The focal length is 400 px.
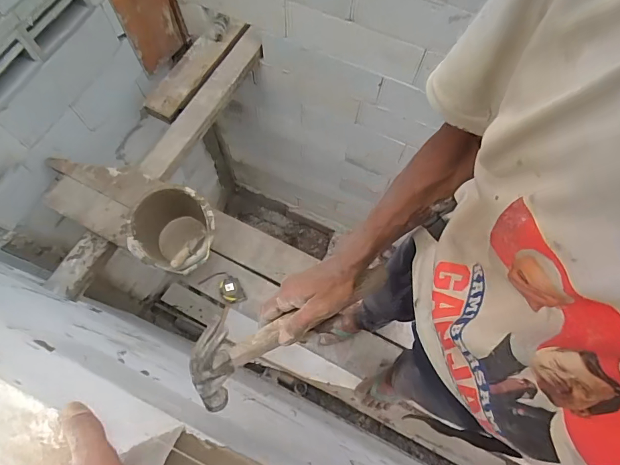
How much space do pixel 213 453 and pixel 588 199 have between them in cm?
52.2

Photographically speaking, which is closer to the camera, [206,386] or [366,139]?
[206,386]

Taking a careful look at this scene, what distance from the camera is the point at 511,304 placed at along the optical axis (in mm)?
367

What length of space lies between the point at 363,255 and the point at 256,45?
6.191 ft

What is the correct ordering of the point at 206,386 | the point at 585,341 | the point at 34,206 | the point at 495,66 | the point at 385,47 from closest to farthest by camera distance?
the point at 585,341, the point at 495,66, the point at 206,386, the point at 385,47, the point at 34,206

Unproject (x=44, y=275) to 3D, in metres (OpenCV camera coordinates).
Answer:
(-1.237, 0.201, 1.856)

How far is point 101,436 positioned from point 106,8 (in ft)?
6.512

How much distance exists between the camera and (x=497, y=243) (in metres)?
0.322

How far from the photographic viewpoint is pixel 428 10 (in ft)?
4.611

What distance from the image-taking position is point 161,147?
1.758 meters

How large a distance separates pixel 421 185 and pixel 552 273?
0.235 meters

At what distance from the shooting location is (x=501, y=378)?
0.339 m

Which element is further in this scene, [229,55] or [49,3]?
[229,55]

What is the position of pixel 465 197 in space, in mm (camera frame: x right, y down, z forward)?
(179, -40, 459)

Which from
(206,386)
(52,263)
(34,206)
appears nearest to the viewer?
(206,386)

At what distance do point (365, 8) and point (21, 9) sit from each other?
1.242 meters

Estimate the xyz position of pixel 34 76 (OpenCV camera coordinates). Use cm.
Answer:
(-110.6, -62.5, 159.9)

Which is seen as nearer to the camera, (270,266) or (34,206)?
(270,266)

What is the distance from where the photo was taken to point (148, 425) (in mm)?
481

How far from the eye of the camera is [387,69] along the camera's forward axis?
1.678 meters

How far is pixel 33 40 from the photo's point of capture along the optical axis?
5.001 ft

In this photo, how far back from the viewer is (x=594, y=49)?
0.752 ft

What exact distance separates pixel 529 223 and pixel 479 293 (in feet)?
0.491
